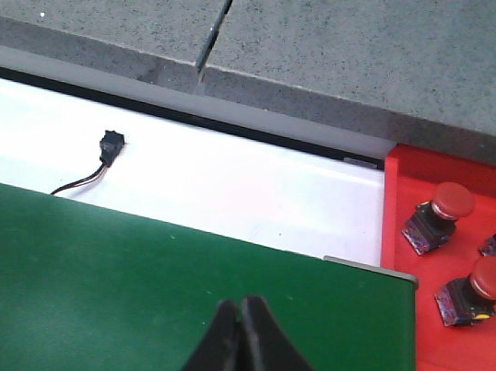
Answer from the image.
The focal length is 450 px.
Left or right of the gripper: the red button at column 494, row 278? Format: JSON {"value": "right"}
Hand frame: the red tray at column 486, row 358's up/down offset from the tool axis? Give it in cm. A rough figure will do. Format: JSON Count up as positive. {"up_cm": -19}
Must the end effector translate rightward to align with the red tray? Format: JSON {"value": true}
